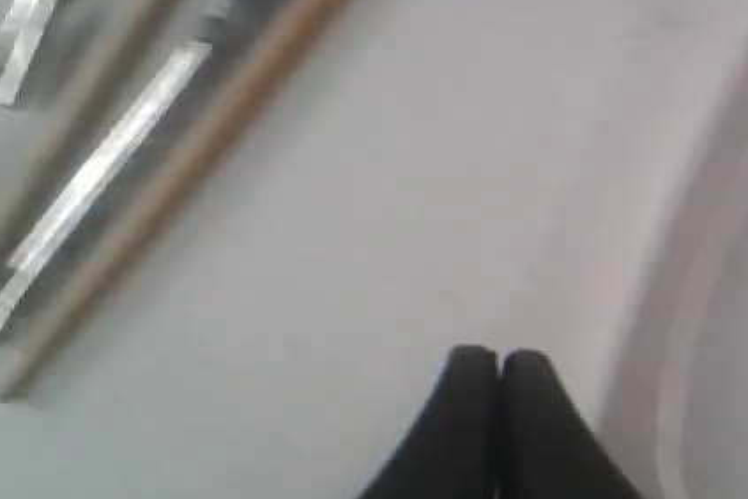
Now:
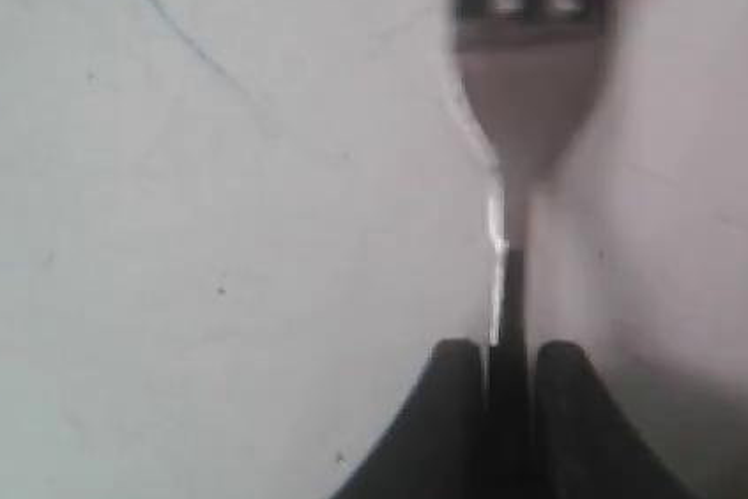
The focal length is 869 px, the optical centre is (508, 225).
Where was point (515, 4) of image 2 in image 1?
out of view
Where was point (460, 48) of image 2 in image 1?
out of view
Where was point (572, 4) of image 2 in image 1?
out of view
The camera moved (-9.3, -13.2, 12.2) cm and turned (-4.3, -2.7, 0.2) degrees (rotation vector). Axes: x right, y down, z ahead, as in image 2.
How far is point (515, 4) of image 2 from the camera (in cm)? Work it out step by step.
Same point in image 1: out of view, so can't triangulate
Depth ≈ 12.7 cm
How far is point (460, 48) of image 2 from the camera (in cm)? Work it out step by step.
Same point in image 1: out of view, so can't triangulate
Depth ≈ 12.8 cm
